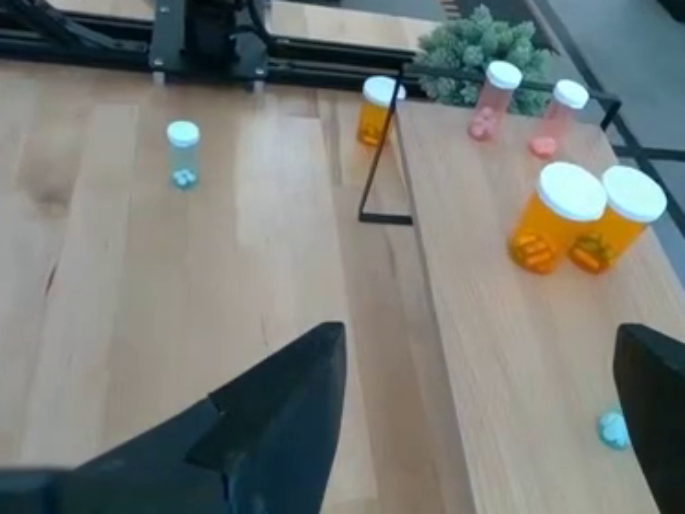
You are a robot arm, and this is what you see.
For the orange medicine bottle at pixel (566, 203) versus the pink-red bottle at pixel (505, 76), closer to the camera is the orange medicine bottle.
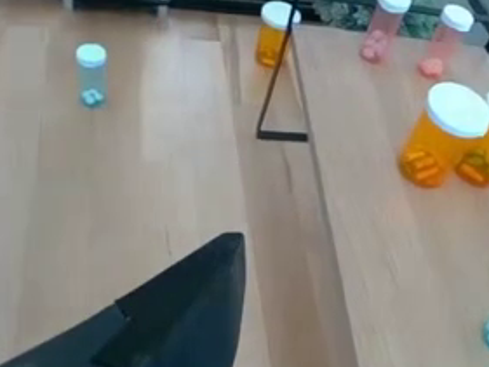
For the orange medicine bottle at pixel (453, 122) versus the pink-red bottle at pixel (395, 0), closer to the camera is the orange medicine bottle.
